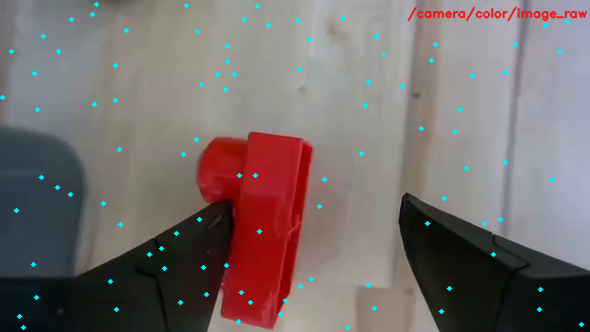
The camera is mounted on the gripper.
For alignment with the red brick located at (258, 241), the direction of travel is left.
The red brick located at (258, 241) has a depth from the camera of 9.7 centimeters.
